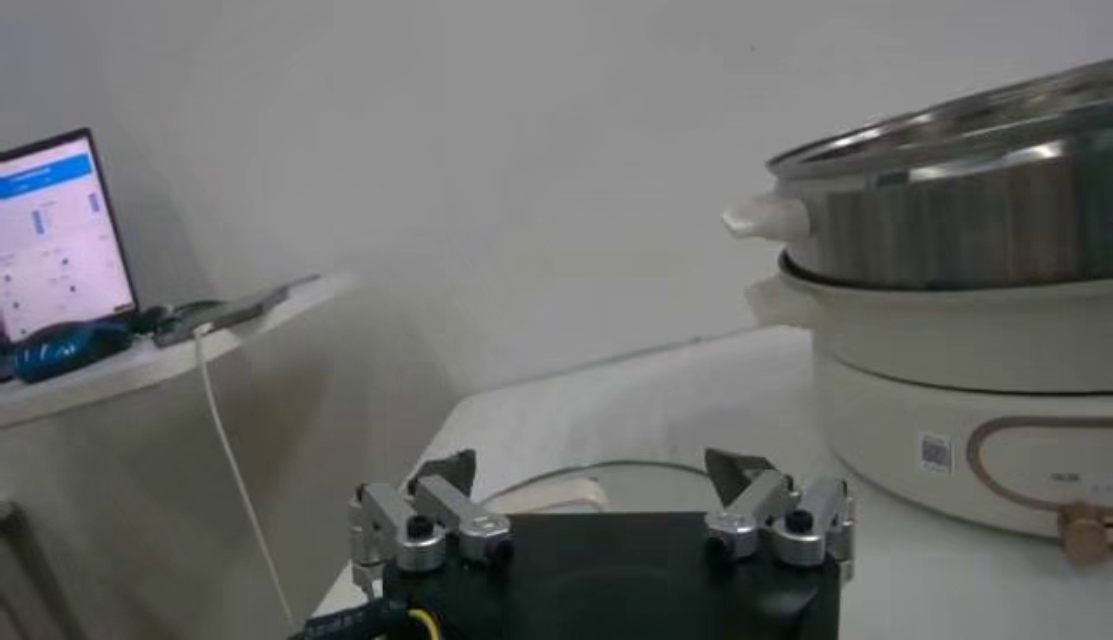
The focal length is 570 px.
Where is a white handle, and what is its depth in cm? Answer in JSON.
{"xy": [771, 218], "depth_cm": 35.5}
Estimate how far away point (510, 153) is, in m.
0.70
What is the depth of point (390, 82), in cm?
69.6
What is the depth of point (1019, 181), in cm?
24.1
